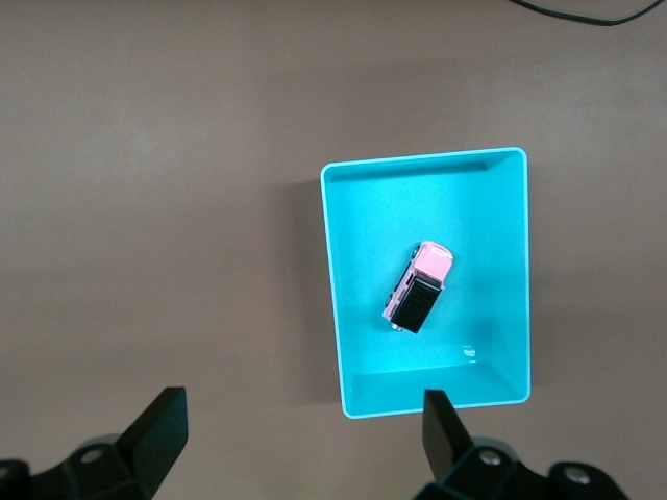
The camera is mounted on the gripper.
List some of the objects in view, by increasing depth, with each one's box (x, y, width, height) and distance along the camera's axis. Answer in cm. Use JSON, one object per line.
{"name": "pink toy car", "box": [382, 241, 71, 92], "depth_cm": 54.4}
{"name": "blue plastic bin", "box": [321, 148, 209, 270], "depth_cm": 60.5}

